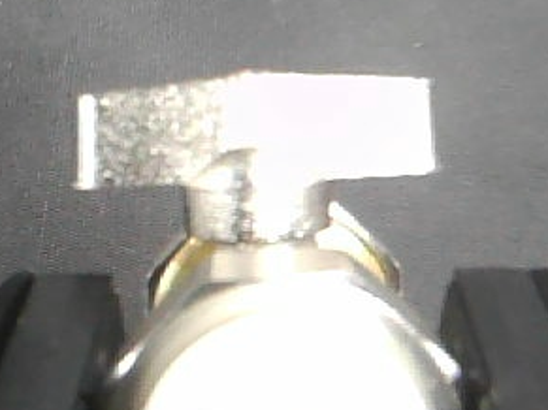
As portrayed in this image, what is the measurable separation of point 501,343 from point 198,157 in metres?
0.038

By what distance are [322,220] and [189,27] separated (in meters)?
0.340

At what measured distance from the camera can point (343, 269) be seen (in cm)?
10.3

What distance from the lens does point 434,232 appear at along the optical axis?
1.275ft

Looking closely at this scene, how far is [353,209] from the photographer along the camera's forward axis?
0.392m

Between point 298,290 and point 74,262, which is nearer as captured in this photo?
point 298,290

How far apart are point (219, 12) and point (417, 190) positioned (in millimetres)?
129

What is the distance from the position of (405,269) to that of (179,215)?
9.3 cm

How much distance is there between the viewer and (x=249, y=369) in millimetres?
94

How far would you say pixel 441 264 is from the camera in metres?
0.383

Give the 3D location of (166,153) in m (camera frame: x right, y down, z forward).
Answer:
(-0.012, -0.006, 0.106)

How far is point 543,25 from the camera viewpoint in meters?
0.434

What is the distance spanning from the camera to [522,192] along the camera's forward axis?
0.399 metres

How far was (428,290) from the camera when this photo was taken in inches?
14.74

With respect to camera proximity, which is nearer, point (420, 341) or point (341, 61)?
point (420, 341)

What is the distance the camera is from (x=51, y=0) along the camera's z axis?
441mm

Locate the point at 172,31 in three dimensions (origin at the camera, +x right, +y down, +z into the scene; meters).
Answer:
(-0.048, -0.082, 0.433)

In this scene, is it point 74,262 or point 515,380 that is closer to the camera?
point 515,380

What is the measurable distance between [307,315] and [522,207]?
1.032 ft

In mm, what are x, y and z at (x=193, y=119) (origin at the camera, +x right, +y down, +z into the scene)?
(-9, -10, 105)
